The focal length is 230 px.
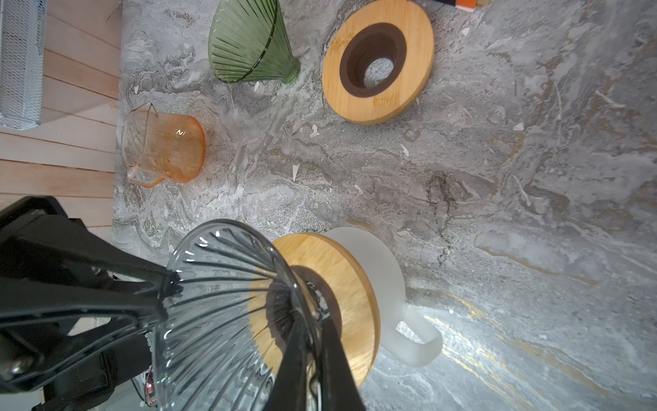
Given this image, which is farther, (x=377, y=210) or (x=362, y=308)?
(x=377, y=210)

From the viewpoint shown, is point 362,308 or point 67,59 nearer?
point 362,308

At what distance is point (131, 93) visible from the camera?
52.9 cm

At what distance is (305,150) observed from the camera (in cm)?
27.1

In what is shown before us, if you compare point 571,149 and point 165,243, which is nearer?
point 571,149

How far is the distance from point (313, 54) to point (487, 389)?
338 millimetres

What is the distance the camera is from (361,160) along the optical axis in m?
0.234

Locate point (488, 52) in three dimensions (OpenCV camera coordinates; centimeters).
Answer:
(13.9, -11.0, 18.1)

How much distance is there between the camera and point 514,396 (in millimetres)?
168

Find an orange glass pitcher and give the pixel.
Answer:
(163,149)

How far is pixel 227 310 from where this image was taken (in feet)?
0.453

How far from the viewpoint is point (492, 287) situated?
17.7 centimetres

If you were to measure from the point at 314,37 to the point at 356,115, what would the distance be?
12.5 cm

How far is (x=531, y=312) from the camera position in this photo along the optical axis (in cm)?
16.5

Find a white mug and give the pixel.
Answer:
(384, 271)

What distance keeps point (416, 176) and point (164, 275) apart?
0.202 m

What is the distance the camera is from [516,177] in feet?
0.561

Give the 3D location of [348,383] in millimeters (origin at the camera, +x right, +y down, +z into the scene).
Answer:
(10, 46, 62)

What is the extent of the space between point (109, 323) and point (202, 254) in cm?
5.9

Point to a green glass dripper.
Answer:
[249, 43]
